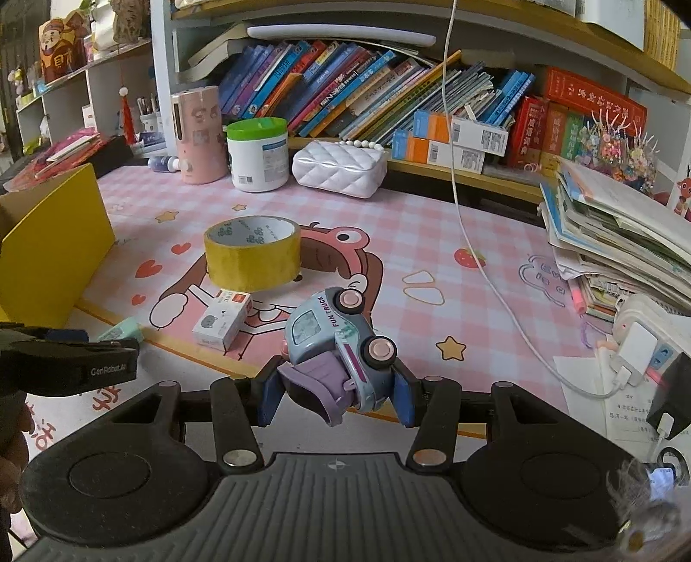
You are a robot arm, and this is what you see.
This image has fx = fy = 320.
1. Camera distance of the spot at pixel (540, 271)? (in millimeters) Answer in JSON.
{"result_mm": 333}
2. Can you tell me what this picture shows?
A gripper holds a small toy vehicle over a cluttered desk with a pink checked cartoon cover, with a roll of yellow tape nearby and a shelf of books behind.
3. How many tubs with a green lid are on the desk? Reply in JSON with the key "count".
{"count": 1}
4. What's the distance from my viewpoint to the white box seen at (223, 320)? (in millimeters) Answer in JSON.
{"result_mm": 250}
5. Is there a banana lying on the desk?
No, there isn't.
